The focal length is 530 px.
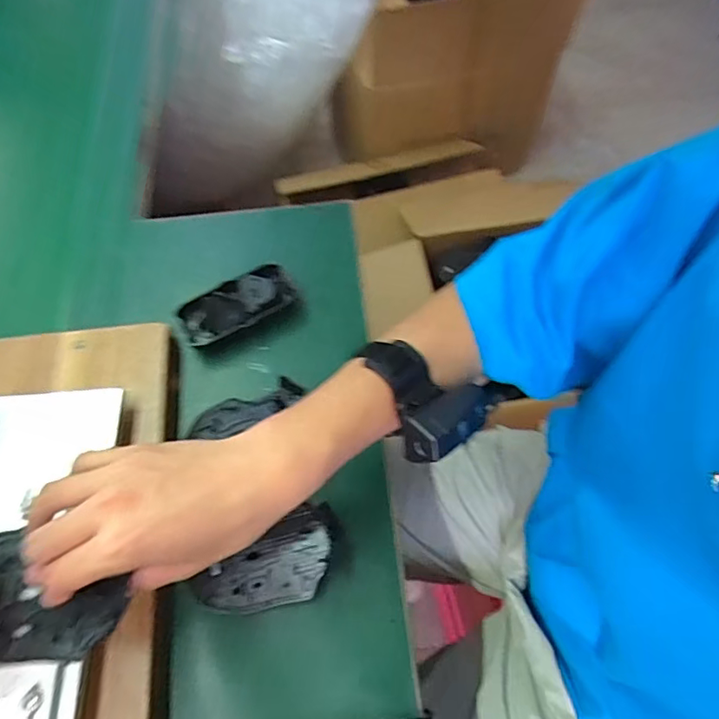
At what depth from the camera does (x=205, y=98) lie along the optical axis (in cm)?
111.3

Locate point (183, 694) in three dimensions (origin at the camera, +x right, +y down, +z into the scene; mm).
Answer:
(-127, 243, 395)

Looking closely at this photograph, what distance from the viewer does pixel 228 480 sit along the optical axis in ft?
1.03

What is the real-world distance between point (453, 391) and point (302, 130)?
120.6cm

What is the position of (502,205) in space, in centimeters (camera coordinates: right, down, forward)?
(31.7, -34.2, 116.6)

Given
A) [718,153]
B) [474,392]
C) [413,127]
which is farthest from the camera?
[413,127]

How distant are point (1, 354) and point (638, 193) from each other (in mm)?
526

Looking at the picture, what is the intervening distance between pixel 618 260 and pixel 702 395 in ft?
0.33

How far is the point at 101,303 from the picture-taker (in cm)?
59.3

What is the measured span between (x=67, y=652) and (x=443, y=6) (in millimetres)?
1202

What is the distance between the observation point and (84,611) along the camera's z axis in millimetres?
329

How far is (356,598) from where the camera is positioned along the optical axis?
0.42m

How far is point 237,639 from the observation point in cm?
41.2

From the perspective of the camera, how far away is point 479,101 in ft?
4.80

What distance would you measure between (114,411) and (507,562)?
40.2cm

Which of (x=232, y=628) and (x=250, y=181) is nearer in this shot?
(x=232, y=628)

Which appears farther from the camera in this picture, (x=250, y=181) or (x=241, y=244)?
(x=250, y=181)

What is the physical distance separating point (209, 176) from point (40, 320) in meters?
0.89

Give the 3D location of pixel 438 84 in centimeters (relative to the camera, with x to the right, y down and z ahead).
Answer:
(19.7, -68.4, 130.8)

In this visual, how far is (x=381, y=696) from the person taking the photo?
1.288ft

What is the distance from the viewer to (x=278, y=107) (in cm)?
124.3

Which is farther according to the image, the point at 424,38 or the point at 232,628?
the point at 424,38

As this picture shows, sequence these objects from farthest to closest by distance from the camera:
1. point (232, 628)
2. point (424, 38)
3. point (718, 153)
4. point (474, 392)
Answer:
point (424, 38), point (232, 628), point (474, 392), point (718, 153)
